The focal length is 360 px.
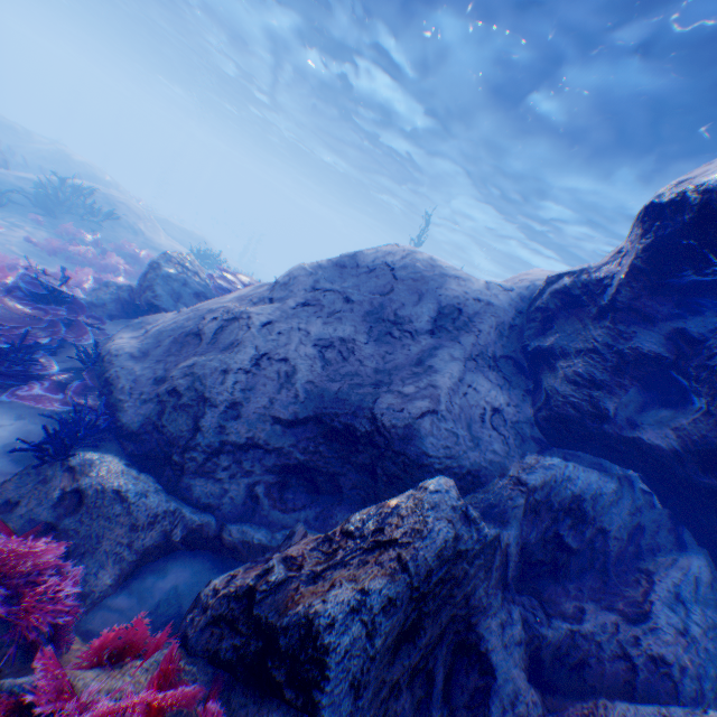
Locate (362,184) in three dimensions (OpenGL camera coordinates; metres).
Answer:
(0.34, 15.21, -31.30)

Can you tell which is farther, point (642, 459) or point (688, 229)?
point (642, 459)

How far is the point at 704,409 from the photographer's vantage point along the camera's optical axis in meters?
3.68

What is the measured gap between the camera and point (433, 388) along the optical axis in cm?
430

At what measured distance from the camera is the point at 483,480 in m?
4.10

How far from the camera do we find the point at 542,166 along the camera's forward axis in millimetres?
13805

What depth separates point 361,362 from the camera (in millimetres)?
4738

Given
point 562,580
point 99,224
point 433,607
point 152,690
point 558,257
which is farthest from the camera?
point 558,257

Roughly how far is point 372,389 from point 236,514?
2.19m

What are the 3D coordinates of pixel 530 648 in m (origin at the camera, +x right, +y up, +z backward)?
(1.54, -2.59, -3.21)

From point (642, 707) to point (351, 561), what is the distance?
7.84 feet

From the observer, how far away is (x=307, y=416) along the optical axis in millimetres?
4559

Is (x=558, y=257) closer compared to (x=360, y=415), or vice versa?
(x=360, y=415)

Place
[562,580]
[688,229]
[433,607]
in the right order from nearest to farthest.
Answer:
1. [433,607]
2. [688,229]
3. [562,580]

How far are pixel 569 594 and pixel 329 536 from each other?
2.70m

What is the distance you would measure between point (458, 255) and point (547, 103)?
26.1 metres

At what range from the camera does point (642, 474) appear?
4.13 metres

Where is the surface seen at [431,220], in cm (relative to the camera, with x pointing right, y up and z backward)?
(604, 1140, -2953)

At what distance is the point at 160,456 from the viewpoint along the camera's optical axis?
450 centimetres

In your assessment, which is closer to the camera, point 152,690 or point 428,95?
point 152,690

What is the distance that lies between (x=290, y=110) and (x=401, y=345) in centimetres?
2566

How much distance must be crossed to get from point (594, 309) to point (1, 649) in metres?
6.14

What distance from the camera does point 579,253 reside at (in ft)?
63.6
